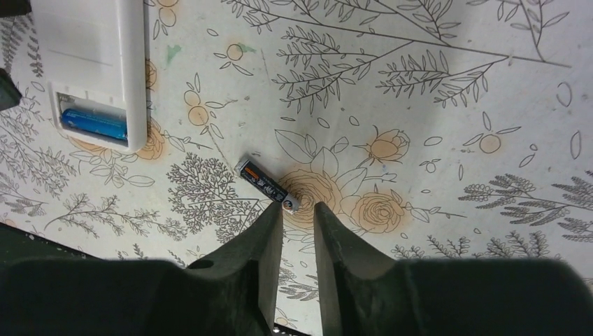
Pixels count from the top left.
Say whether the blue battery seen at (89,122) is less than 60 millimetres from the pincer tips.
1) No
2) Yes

1

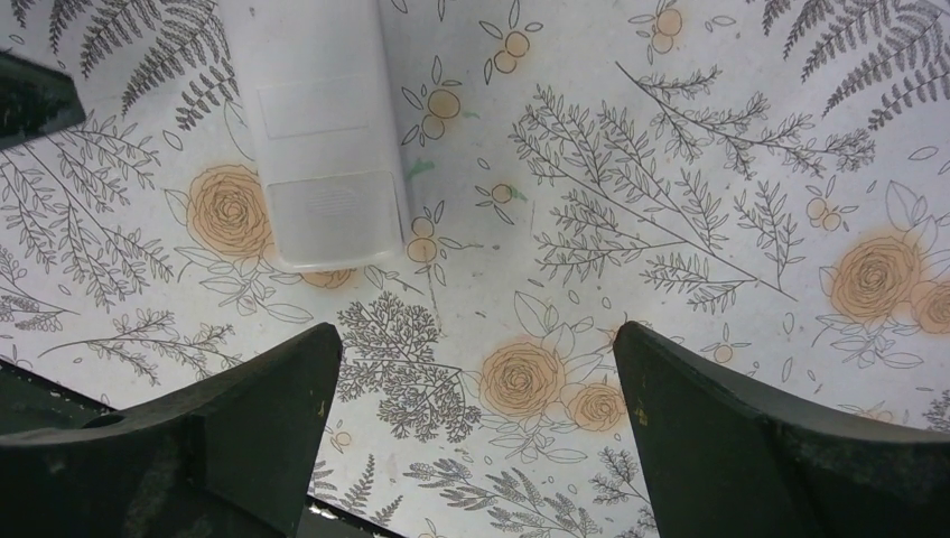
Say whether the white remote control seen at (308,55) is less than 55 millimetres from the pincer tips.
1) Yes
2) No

2

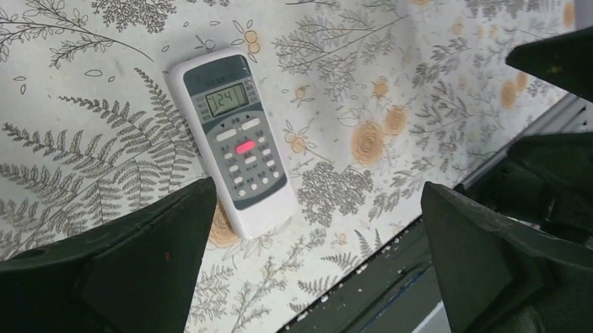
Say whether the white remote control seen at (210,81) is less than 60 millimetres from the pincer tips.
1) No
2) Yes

1

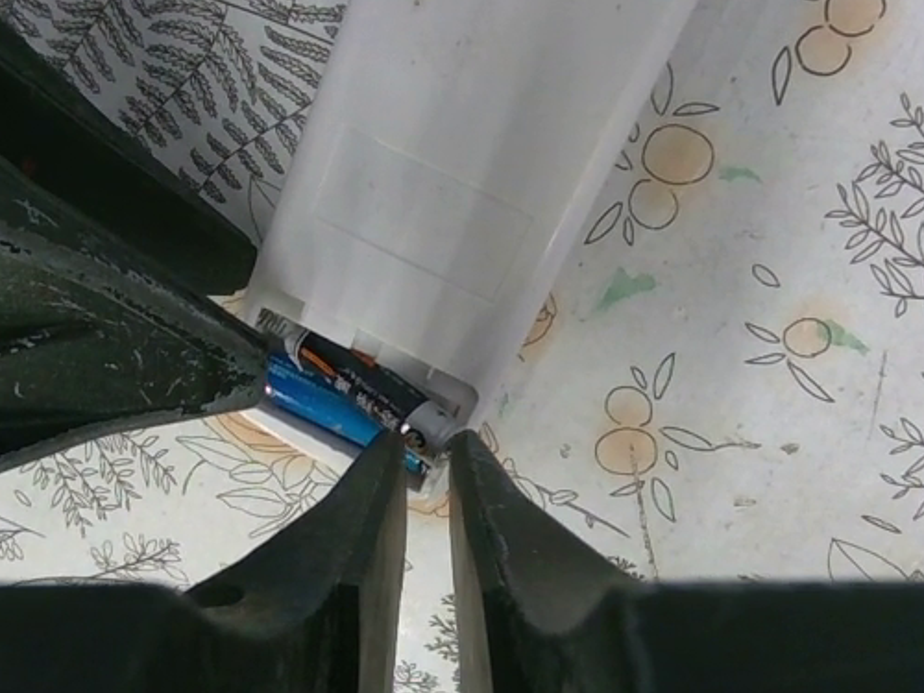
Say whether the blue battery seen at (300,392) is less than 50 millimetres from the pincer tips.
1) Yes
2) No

1

